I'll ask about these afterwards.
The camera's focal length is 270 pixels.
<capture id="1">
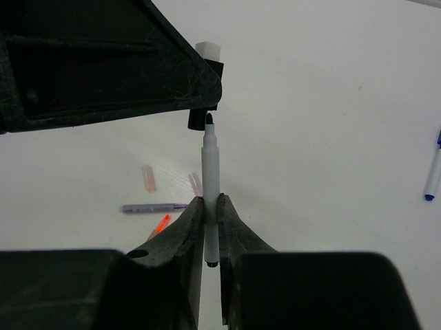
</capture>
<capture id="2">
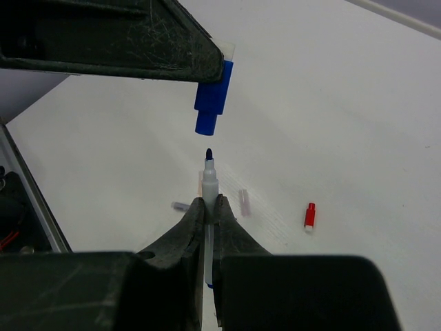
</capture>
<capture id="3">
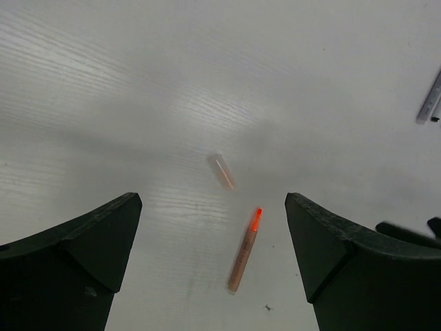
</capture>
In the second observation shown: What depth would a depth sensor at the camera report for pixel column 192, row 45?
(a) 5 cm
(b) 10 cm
b
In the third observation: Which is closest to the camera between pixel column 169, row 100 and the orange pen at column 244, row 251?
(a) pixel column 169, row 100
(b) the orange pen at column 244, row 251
a
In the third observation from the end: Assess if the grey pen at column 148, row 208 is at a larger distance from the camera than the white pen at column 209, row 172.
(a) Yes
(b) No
a
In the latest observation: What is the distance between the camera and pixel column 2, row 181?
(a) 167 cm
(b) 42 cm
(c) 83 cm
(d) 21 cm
d
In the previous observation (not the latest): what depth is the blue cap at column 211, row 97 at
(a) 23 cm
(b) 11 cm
b
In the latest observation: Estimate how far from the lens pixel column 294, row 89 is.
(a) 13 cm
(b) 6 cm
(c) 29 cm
c
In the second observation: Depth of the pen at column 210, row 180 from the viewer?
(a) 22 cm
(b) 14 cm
b
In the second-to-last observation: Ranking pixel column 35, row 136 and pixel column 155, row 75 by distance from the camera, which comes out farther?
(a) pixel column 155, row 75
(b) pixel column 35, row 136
b
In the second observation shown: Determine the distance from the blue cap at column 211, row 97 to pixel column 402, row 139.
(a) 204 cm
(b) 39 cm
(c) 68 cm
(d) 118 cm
b
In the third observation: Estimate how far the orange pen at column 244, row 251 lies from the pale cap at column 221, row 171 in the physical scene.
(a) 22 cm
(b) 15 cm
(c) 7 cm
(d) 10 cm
d
